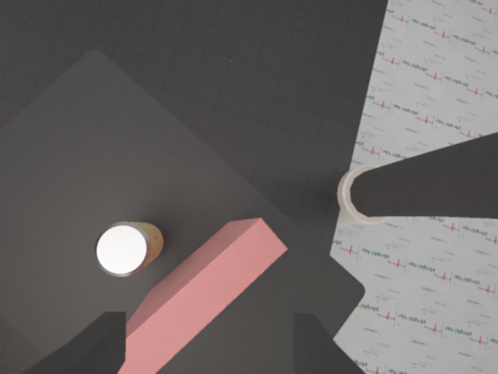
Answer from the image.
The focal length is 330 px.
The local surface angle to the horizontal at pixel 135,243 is 0 degrees.
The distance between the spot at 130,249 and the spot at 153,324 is 0.117 meters.
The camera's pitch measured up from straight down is 11 degrees.
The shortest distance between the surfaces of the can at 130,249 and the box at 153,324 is 0.029 meters.
